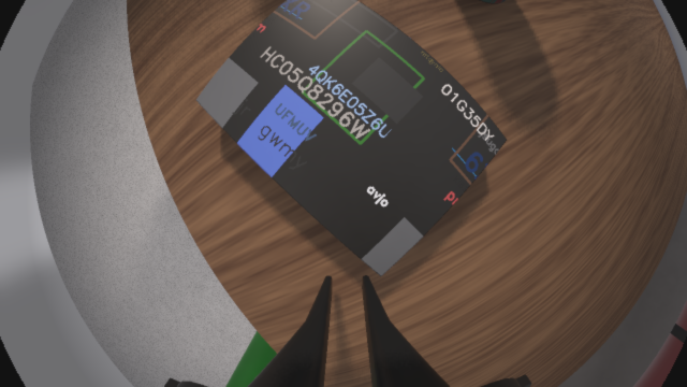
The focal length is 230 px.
Prompt: Of the box @ (x=353, y=124) and point (x=118, y=315), which has the smaller depth?
Response: The box @ (x=353, y=124).

Prompt: Where along the depth axis is point (x=530, y=176), counting from the camera (inches)? Round it.
Response: 6 inches.

Prompt: When you look at this picture and think about how far things are from the camera, which would you say is nearer, point (x=180, y=355) or point (x=351, y=358)?
Response: Point (x=351, y=358).

Prompt: What's the range from the camera to point (x=496, y=82) (inches)? Round it.
Response: 5 inches.

Prompt: camera to point (x=530, y=157) distance pls
(Unit: inches) Round it.
Response: 6 inches.

Prompt: Camera distance of point (x=206, y=354) (inches)? Round it.
Response: 45 inches.

